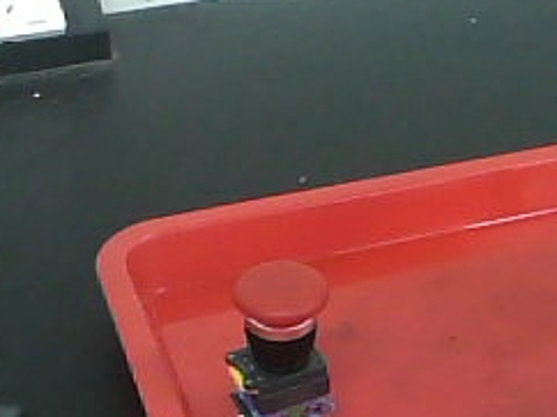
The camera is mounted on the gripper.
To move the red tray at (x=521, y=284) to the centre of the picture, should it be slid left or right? Left.
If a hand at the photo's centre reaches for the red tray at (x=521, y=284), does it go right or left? Right.
